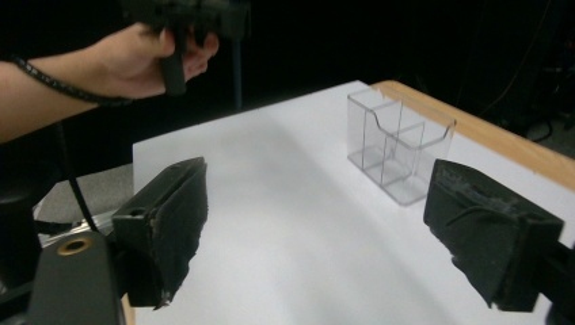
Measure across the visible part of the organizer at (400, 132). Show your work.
True size ≈ 11.3 cm
Edges: (371, 177), (411, 97)
Size in pixels = sqrt((411 - 371)^2 + (177 - 97)^2) = 89 px
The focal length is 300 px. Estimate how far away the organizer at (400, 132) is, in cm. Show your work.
Distance = focal length * true size / size in pixels = 300 * 11.3 / 89 = 38.1 cm
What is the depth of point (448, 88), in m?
1.512
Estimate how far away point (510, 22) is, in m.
1.215
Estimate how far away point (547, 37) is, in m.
1.179
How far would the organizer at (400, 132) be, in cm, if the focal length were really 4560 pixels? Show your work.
Distance = focal length * true size / size in pixels = 4560 * 11.3 / 89 = 579.0 cm
